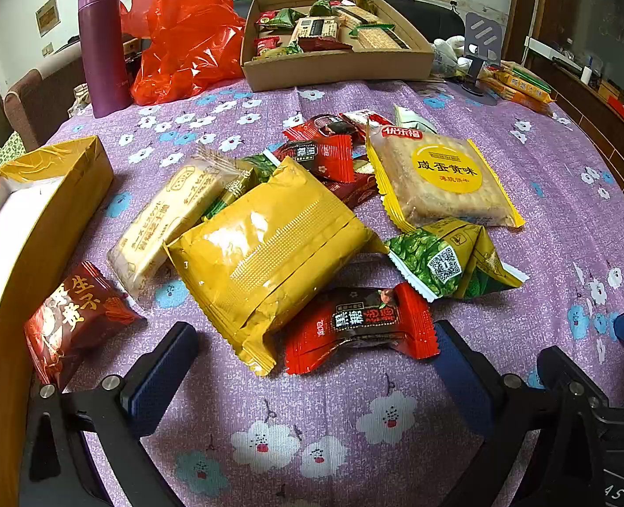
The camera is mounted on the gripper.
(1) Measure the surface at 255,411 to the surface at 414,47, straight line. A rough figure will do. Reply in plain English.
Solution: Straight-line distance, the surface at 255,411 to the surface at 414,47: 36 cm.
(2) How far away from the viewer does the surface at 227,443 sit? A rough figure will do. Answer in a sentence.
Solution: From where the picture was taken, the surface at 227,443 is about 9 cm away.
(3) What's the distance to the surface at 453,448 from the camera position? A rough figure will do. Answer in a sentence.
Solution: The depth of the surface at 453,448 is 8 cm.
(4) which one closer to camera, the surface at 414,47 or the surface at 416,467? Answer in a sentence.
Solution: Looking at the surface at 414,47 and the surface at 416,467, what sits nearer the lens is the surface at 416,467.
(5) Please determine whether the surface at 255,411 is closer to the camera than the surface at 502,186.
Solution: Yes.
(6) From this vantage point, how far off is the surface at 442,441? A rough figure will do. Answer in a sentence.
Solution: From where the picture was taken, the surface at 442,441 is about 8 cm away.
